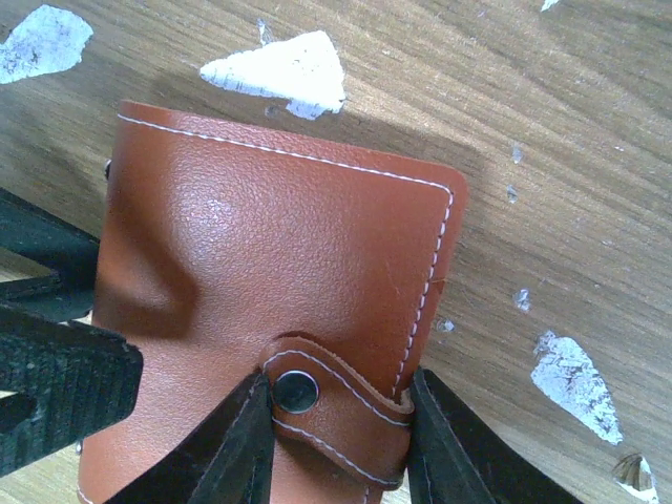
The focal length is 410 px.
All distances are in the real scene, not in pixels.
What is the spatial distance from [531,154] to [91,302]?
11.1 centimetres

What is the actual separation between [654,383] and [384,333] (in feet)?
0.201

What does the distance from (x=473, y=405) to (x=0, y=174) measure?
13.7cm

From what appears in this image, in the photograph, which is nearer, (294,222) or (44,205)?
(294,222)

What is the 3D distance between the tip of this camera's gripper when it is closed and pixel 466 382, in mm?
30

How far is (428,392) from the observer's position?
0.263ft

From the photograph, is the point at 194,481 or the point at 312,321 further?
the point at 312,321

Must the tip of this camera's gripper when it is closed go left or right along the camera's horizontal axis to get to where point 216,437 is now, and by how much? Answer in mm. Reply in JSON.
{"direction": "left", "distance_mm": 20}

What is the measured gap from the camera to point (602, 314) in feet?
0.290

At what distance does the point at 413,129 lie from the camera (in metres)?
0.089

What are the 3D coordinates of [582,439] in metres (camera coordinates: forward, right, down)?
(0.094, 0.057, 0.043)

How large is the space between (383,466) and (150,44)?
0.356ft

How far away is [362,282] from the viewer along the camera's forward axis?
8.2 centimetres

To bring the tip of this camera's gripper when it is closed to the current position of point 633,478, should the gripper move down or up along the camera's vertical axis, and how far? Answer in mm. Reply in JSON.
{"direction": "down", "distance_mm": 19}

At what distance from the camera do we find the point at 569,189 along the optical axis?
8.5cm

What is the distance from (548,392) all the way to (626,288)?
0.094ft

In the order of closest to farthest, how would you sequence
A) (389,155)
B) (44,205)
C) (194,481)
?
(194,481)
(389,155)
(44,205)

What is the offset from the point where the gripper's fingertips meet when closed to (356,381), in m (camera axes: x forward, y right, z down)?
(-0.012, 0.003, -0.007)

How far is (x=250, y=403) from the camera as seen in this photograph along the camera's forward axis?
7.8cm

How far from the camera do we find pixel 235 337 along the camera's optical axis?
0.293 feet

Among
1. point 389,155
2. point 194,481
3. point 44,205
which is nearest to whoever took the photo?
point 194,481

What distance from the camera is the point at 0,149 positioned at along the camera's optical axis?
0.358ft

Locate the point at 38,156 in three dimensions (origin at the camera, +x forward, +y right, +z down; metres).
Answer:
(0.108, -0.079, -0.026)

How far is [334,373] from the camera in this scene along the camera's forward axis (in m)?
0.085

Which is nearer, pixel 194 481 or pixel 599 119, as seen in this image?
pixel 194 481

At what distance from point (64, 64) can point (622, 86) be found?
127mm

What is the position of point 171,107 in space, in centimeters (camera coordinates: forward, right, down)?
(9.8, -4.0, -3.5)
